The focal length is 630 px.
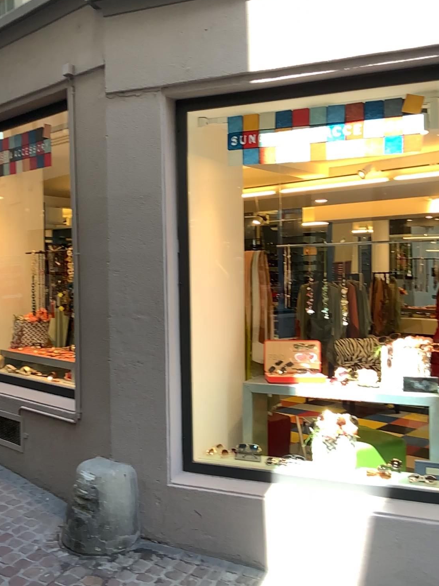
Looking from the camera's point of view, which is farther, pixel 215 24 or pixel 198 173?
pixel 198 173

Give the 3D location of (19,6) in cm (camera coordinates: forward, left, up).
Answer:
(421, 135, 194)

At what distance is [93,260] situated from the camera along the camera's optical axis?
12.6 feet

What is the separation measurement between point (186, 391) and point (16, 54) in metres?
2.67

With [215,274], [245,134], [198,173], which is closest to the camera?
[245,134]

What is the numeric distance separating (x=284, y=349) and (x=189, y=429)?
0.91 m

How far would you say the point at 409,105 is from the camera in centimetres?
346

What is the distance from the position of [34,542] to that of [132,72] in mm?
2763

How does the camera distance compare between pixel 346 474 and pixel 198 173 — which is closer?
pixel 346 474

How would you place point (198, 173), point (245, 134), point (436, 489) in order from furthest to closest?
1. point (198, 173)
2. point (245, 134)
3. point (436, 489)

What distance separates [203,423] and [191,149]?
170 cm

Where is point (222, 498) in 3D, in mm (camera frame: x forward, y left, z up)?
(3608, -12, -1155)

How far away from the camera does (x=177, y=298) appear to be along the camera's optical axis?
372 cm

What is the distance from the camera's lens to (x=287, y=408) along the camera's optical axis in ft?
14.8

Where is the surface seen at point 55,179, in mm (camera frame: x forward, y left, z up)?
(4872, 1277, 881)

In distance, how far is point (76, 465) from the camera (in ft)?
13.4

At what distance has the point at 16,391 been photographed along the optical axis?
4.73 m

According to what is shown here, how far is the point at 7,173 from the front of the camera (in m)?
4.91

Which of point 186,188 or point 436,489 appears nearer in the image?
point 436,489

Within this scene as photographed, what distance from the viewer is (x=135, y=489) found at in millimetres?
3770

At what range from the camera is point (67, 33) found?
13.0 ft

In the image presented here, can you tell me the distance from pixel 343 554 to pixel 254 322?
66.3 inches

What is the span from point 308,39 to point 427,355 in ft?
6.37
